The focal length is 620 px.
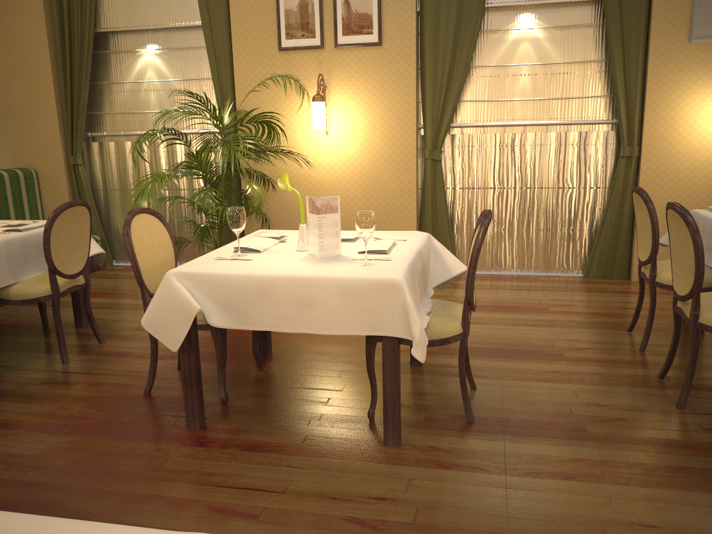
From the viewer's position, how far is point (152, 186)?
453cm

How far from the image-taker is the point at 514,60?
17.3 ft

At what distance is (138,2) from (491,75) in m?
3.32

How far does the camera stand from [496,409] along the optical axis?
2953 millimetres

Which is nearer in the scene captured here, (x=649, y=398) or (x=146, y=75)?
(x=649, y=398)

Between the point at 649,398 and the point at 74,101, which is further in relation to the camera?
the point at 74,101

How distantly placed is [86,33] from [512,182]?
13.8 ft

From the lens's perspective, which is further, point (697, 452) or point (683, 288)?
point (683, 288)

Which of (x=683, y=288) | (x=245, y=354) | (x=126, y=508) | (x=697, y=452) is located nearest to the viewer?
(x=126, y=508)

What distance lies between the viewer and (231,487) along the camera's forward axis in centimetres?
236

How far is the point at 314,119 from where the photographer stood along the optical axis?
520cm

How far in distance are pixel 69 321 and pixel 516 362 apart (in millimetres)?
3170

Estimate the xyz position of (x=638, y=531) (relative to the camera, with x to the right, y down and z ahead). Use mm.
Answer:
(939, 879, 2048)

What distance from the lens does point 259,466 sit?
2.50 m

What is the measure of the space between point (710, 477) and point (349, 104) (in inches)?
160

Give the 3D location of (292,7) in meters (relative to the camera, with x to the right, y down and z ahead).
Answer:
(-0.55, -2.24, 5.33)

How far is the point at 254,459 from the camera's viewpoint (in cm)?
255

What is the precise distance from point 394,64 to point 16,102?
3786 mm

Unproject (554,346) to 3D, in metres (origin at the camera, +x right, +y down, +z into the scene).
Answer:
(1.21, 0.49, 3.76)

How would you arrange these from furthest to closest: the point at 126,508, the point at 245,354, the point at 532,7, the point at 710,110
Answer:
1. the point at 532,7
2. the point at 710,110
3. the point at 245,354
4. the point at 126,508

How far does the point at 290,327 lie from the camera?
2.55 meters

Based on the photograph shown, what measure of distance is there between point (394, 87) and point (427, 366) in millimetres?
2789

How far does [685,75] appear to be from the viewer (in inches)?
190
